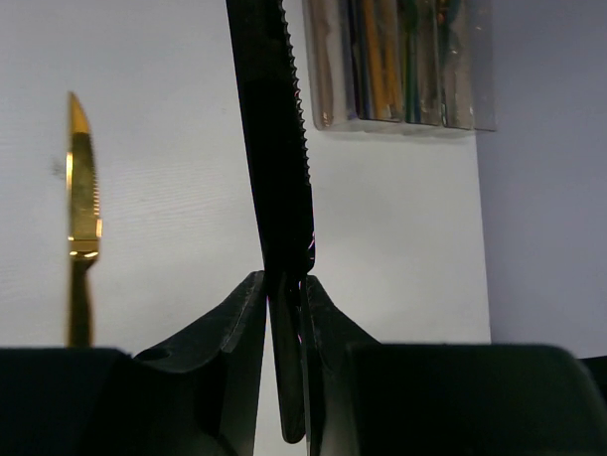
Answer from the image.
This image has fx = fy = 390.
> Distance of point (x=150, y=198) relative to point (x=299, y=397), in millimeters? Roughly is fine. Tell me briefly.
Somewhere around 205 mm.
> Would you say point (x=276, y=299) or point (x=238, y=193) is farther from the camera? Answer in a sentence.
That's point (x=238, y=193).
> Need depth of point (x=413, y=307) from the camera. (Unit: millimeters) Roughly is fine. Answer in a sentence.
I'd say 540 mm.
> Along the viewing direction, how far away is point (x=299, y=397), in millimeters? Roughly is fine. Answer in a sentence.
Its depth is about 165 mm.
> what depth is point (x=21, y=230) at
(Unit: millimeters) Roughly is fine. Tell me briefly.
Roughly 247 mm.
